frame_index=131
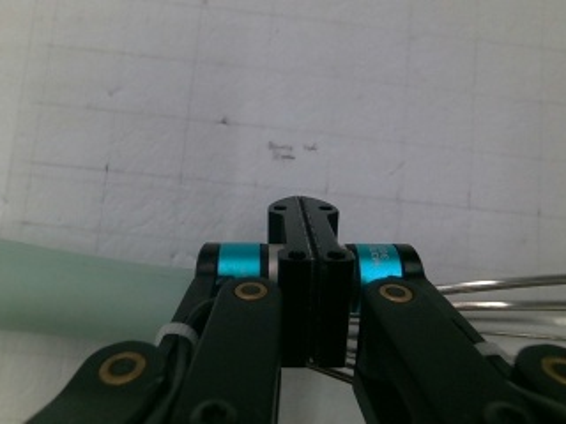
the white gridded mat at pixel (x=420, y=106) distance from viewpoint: 131 millimetres
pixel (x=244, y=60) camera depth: 127 millimetres
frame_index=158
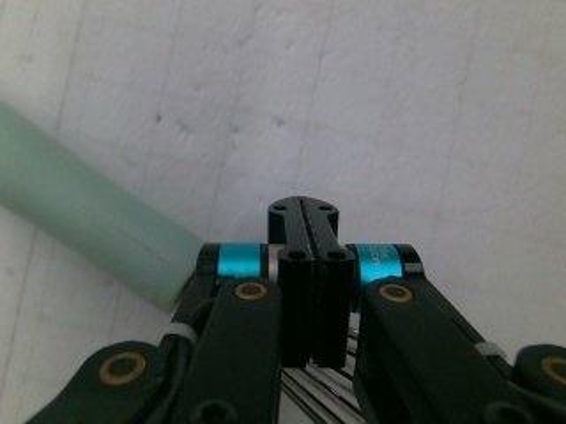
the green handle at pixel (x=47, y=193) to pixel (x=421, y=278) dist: 112 millimetres
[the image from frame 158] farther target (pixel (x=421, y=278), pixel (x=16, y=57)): pixel (x=16, y=57)
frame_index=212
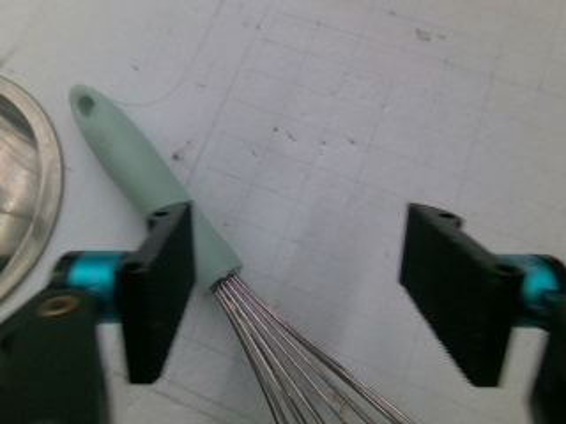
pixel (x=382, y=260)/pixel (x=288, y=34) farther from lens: pixel (x=288, y=34)
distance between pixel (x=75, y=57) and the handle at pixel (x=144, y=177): 91 millimetres
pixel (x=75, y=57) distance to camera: 206 millimetres
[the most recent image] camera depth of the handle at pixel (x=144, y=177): 176 millimetres
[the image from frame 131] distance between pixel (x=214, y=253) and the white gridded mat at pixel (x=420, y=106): 92 millimetres
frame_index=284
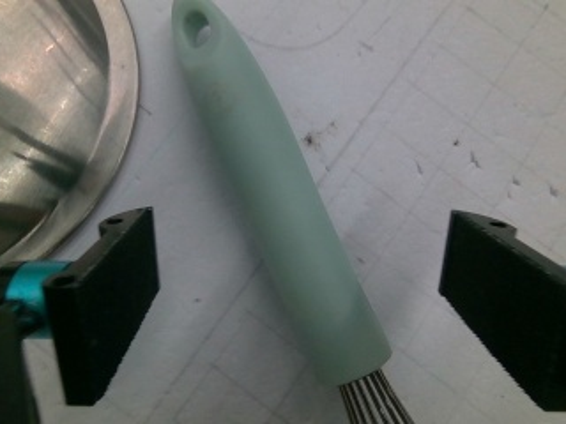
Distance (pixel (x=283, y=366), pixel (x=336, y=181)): 63 millimetres
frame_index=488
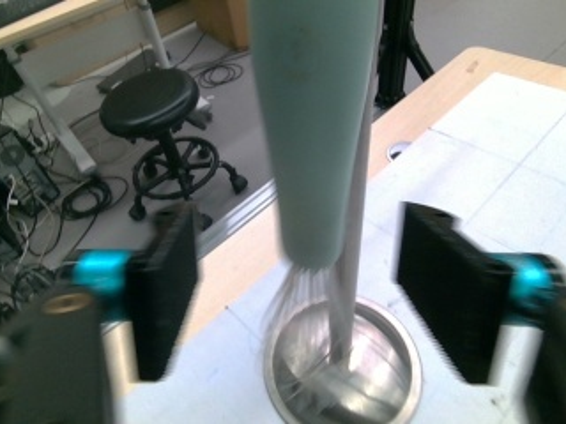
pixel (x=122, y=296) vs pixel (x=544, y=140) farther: pixel (x=544, y=140)
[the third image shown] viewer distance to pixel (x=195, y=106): 199 millimetres
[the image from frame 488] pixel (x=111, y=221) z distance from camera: 1433 millimetres
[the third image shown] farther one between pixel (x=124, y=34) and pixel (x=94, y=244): pixel (x=124, y=34)
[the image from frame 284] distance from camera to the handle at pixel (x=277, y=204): 110 millimetres
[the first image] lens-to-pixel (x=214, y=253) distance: 77 millimetres
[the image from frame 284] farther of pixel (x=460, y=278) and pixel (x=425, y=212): pixel (x=425, y=212)
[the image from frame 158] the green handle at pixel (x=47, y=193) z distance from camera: 118 millimetres
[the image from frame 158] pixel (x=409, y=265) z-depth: 78 millimetres
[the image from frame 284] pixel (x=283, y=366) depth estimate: 121 millimetres
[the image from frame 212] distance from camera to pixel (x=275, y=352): 170 millimetres
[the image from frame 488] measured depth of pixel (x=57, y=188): 1526 millimetres
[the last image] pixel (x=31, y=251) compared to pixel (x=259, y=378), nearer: pixel (x=259, y=378)
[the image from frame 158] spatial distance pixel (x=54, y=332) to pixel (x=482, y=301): 138 millimetres
